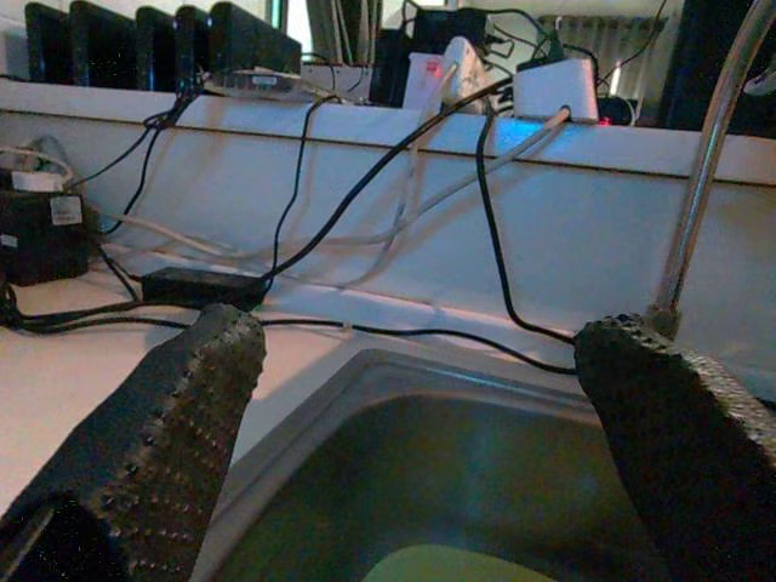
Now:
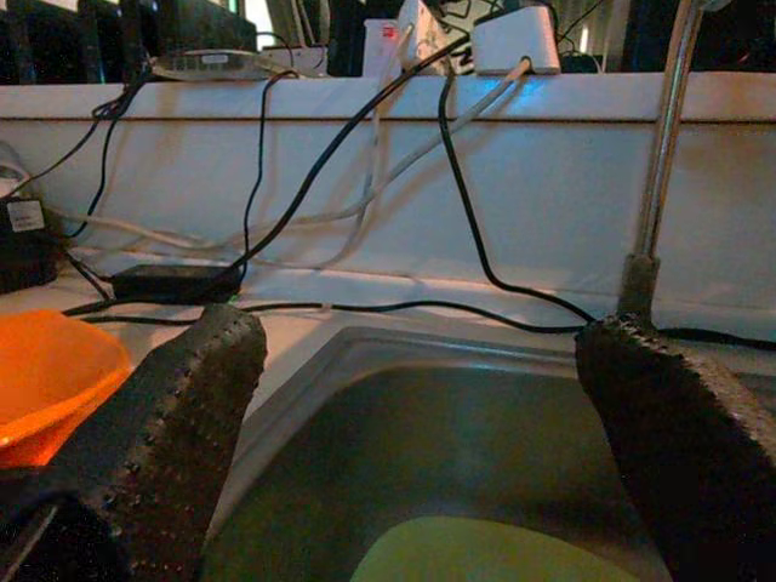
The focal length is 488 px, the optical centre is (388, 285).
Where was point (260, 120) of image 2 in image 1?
[300, 140]
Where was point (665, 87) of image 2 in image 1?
[700, 148]
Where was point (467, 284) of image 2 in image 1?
[486, 317]
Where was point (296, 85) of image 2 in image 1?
[339, 110]
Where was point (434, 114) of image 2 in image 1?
[471, 151]
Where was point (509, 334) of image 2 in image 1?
[525, 370]
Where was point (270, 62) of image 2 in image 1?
[316, 86]
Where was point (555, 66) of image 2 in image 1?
[594, 117]
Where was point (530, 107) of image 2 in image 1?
[566, 153]
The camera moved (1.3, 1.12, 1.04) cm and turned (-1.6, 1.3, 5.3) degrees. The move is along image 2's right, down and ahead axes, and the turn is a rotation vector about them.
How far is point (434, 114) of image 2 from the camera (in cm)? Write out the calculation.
In image 1: (471, 151)
Lens distortion: small
With the camera's turn undone = (471, 151) rotated by (1.6, -1.3, -5.3) degrees = (447, 130)
Shift in y = 130 - 114 = 16 px
Pixels from centre = 130 - 285 = -155 px
Depth = (focal length * move down - pixels from centre * move ahead) / shift = (488 * 1.12 - (-155) * 1.04) / 16 = (546.56 - (-161.2)) / 16 = 707.76 / 16 = 44.2 cm
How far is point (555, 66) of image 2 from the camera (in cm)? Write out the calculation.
In image 1: (594, 117)
Lens distortion: small
With the camera's turn undone = (594, 117) rotated by (1.6, -1.3, -5.3) degrees = (566, 85)
Shift in y = 85 - 66 = 19 px
Pixels from centre = 85 - 285 = -200 px
Depth = (focal length * move down - pixels from centre * move ahead) / shift = (488 * 1.12 - (-200) * 1.04) / 19 = (546.56 - (-208)) / 19 = 754.56 / 19 = 39.7 cm
